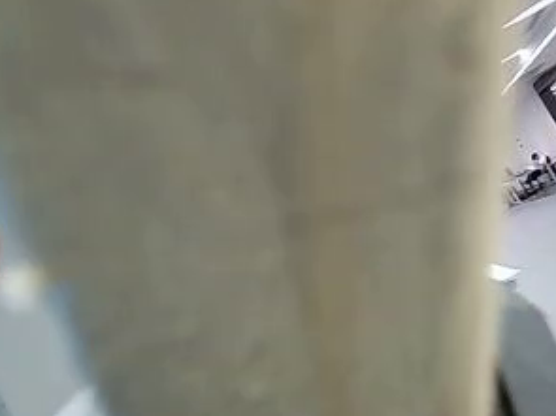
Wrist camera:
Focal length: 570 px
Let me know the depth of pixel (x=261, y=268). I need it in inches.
2.0in
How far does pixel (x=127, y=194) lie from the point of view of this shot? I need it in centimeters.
5.1cm
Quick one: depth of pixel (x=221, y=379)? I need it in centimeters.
5.3cm
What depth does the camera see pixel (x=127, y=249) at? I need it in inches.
2.0in
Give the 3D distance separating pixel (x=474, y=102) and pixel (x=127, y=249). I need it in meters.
0.033m
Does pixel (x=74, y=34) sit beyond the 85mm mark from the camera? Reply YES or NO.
NO
